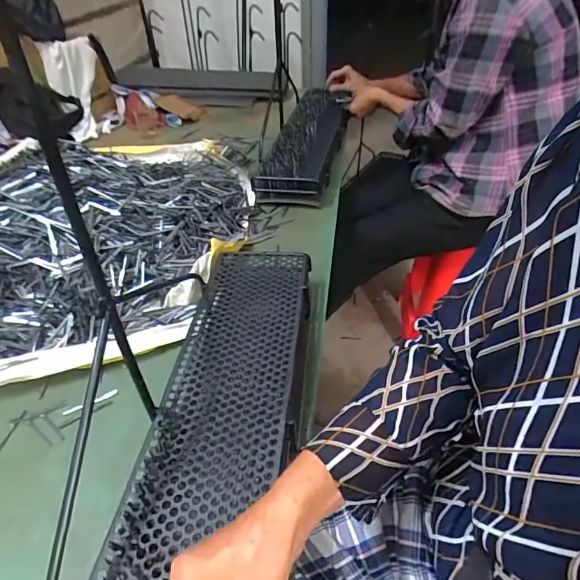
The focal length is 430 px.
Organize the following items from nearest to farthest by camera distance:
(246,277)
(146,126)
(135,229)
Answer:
1. (246,277)
2. (135,229)
3. (146,126)

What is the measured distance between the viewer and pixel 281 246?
84.3cm

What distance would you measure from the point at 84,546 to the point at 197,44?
93.08 inches

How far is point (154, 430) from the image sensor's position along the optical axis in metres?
0.449

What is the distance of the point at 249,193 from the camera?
0.965 m

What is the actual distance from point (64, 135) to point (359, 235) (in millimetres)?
981

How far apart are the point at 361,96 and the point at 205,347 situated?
35.65 inches

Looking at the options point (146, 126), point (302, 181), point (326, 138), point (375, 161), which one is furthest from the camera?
point (375, 161)

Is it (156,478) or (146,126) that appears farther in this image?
(146,126)

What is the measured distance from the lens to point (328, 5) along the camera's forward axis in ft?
6.874

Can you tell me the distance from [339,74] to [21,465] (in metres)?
1.222

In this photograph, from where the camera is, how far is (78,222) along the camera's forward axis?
12.49 inches

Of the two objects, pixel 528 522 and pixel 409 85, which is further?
pixel 409 85

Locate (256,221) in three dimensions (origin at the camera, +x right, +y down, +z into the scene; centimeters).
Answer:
(-7.0, -14.4, 89.5)

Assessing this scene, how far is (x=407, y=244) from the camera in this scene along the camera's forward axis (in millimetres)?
1053

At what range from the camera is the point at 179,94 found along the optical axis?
5.150 ft

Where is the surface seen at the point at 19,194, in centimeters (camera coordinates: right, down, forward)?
(-50.0, -17.7, 79.0)

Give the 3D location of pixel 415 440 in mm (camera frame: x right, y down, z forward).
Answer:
(105, 125, 356)

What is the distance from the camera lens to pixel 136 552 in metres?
0.357

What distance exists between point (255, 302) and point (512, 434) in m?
0.385

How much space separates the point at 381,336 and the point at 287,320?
1.003 m

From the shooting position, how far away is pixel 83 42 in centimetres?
124.6

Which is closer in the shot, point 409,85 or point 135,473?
point 135,473
